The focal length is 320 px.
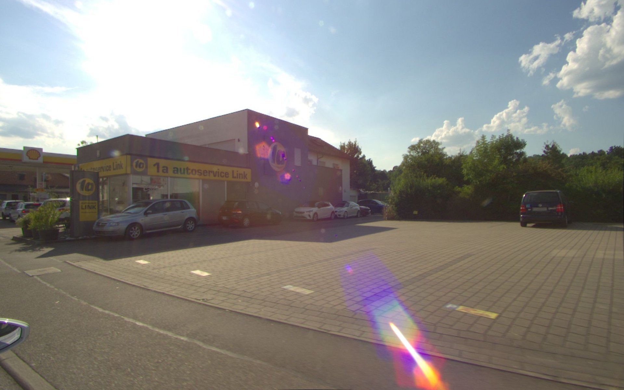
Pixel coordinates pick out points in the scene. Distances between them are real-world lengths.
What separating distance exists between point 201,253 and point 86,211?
273 inches

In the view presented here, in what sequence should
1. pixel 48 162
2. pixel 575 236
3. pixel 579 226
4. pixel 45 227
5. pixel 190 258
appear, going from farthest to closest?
pixel 48 162, pixel 579 226, pixel 45 227, pixel 575 236, pixel 190 258

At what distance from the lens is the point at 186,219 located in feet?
47.2

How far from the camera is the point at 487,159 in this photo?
20538mm

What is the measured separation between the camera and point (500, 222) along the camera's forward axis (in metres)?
19.2

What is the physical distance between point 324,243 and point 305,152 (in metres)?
15.6

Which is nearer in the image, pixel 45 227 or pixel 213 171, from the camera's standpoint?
pixel 45 227

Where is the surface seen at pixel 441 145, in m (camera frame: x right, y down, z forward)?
(12.27, -5.10, 30.28)

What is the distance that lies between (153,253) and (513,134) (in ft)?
96.8

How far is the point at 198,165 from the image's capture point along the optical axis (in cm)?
1708

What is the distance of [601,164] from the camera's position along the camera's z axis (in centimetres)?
2208

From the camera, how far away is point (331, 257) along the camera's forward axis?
25.6 feet

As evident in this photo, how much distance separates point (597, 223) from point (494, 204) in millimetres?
4789

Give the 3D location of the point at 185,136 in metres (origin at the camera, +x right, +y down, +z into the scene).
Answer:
(-9.60, -4.72, 24.14)

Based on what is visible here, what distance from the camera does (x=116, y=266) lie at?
24.2ft

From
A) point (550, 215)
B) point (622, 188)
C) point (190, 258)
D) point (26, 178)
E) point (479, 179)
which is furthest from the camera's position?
point (26, 178)

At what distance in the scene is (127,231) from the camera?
39.9 feet

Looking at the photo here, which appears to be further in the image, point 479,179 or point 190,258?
point 479,179

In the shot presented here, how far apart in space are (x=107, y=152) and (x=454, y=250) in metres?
16.1

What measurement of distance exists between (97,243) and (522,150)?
3044cm

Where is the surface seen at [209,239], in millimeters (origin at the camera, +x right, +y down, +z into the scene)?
(-3971, 1444, 12366)

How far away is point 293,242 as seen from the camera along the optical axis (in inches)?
435
